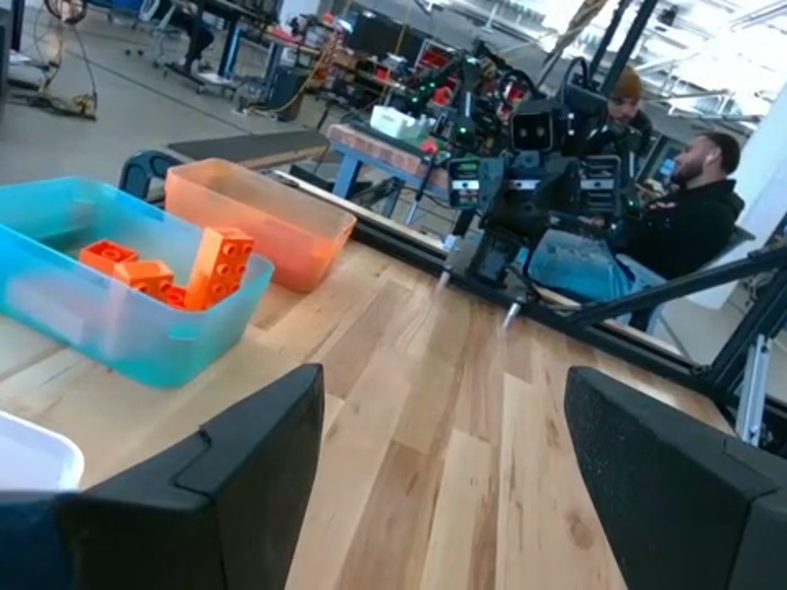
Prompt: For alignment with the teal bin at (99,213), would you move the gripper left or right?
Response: Left.

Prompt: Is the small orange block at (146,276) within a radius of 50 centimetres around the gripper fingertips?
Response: Yes.

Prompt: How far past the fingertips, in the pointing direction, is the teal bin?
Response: 34.7 centimetres.

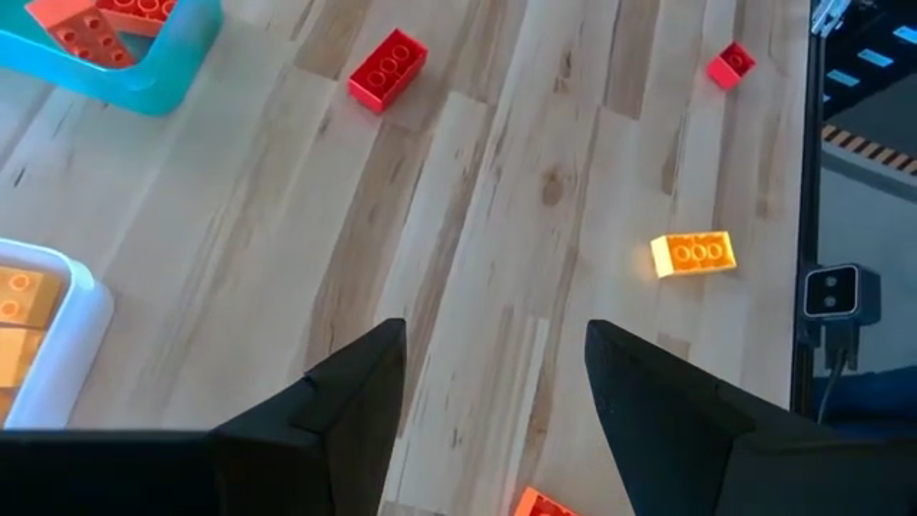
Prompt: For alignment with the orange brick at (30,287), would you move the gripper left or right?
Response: Left.

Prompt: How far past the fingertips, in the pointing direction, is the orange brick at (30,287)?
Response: 15.9 centimetres.

